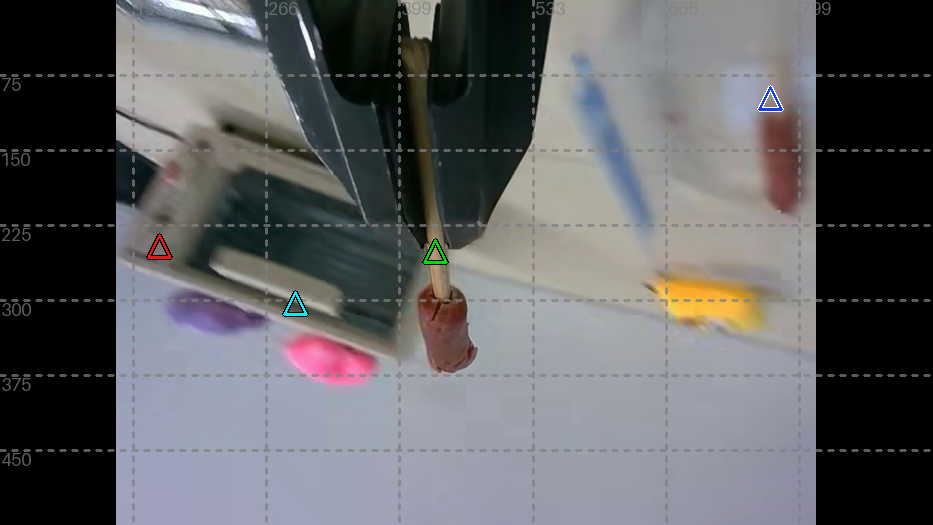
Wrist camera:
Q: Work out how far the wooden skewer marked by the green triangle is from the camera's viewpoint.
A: Around 0.098 m.
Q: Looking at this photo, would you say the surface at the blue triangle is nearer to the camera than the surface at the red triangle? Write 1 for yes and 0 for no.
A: 1
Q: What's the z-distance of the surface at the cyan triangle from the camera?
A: Around 0.457 m.
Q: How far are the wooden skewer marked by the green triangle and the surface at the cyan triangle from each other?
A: Around 0.403 m.
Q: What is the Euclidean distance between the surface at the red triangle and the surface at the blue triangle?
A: Around 0.518 m.
